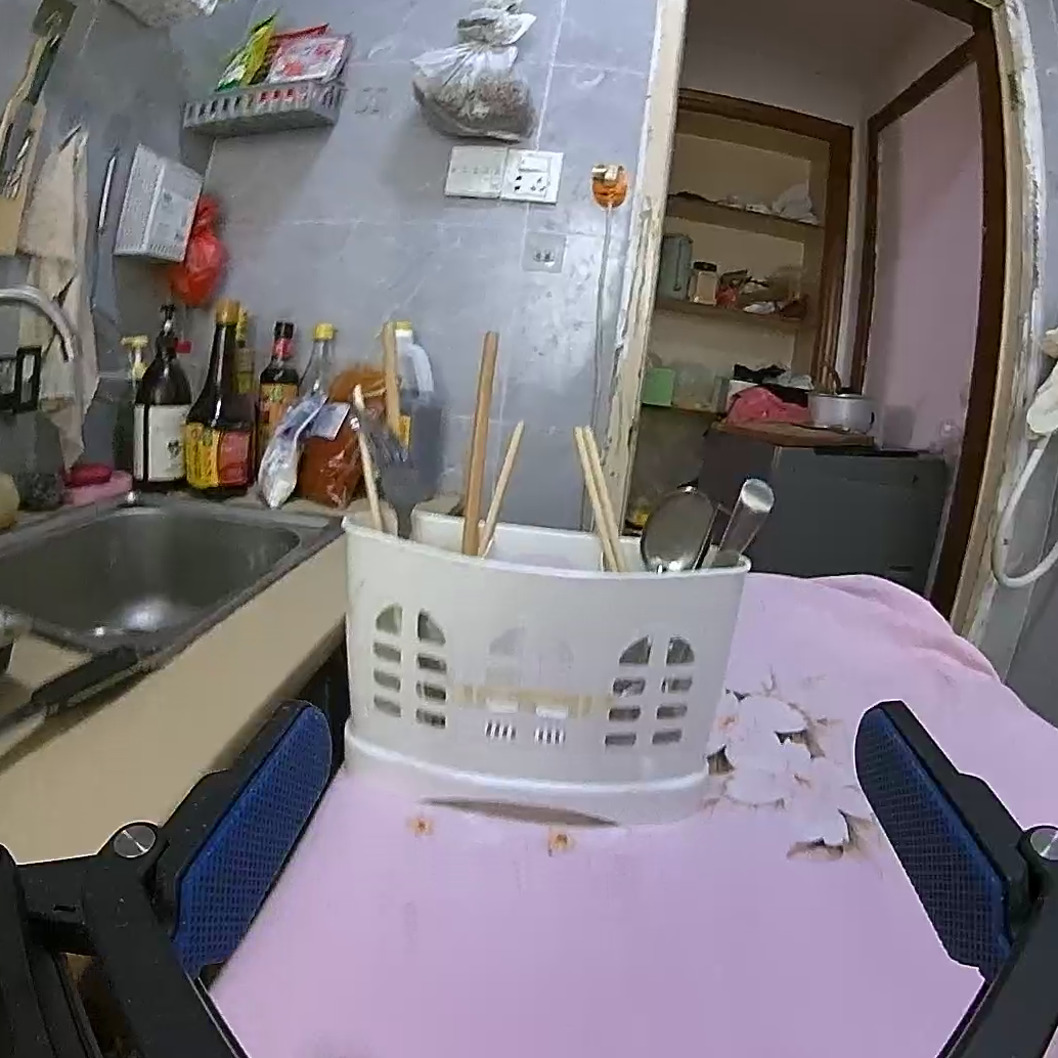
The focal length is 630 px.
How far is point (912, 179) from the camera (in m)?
1.558
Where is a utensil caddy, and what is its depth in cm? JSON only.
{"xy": [534, 677], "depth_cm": 25.9}
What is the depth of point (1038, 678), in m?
0.931
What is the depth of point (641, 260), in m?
0.887
